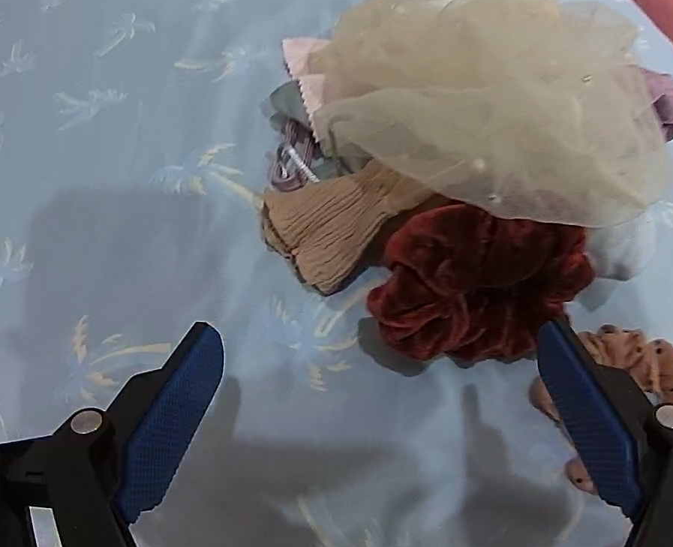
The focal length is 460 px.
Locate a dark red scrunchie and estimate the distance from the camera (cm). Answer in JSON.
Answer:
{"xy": [475, 290], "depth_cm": 15.4}

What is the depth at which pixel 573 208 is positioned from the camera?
0.127 metres

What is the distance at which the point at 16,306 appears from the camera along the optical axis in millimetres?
173

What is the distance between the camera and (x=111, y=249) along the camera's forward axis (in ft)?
0.622

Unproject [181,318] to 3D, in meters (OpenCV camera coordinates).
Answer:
(-0.062, 0.019, 0.178)

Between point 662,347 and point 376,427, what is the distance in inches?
4.86

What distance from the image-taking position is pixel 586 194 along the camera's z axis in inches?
4.89

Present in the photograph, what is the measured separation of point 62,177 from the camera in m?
0.206

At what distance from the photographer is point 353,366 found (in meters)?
0.173

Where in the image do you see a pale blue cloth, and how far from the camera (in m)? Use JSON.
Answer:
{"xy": [71, 159], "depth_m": 0.211}

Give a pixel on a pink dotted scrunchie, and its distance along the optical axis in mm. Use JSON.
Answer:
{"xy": [648, 362], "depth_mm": 159}

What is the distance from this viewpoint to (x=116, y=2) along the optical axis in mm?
280

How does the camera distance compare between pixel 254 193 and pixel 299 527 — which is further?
pixel 254 193

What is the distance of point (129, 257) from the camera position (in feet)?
0.618

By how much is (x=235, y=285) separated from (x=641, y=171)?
15.9cm

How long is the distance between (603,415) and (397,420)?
97 mm

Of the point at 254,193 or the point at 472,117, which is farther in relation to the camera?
the point at 254,193

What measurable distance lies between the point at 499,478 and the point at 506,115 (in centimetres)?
12.9

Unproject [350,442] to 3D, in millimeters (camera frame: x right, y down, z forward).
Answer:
(4, 62, 160)

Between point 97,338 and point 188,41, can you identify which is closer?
point 97,338
